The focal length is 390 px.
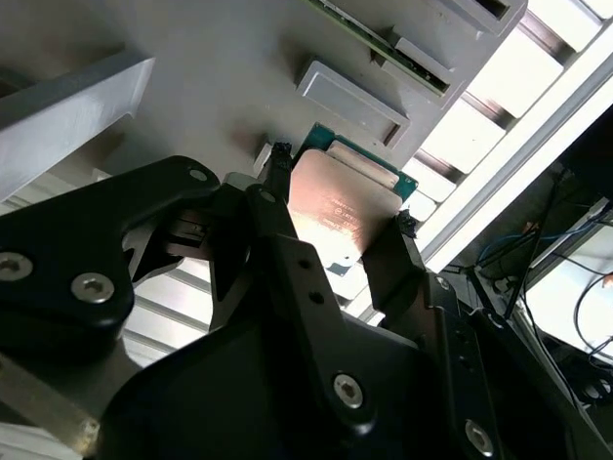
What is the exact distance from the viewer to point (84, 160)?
0.220 m

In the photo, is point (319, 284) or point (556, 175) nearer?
point (319, 284)

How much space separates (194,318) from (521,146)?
0.833 feet

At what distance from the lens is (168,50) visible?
7.38 inches

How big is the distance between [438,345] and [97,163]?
211 mm

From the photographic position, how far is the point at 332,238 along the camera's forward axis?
15.2 centimetres

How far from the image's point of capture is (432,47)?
184 millimetres

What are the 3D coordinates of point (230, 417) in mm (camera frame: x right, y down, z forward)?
(-11, 28, 58)

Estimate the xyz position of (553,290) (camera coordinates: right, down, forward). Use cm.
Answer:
(78.9, 19.3, 122.3)

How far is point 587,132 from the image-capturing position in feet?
3.316

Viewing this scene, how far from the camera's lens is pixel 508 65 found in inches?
7.70

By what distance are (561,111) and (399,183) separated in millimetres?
134

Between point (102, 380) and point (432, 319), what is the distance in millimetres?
73

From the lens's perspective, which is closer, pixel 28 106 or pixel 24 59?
pixel 28 106

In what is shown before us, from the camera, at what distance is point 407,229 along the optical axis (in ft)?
0.467

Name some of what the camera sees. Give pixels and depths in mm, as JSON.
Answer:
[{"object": "thin green strip", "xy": [376, 43], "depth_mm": 164}]

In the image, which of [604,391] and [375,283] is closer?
[375,283]

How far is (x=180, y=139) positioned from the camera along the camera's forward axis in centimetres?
21.2
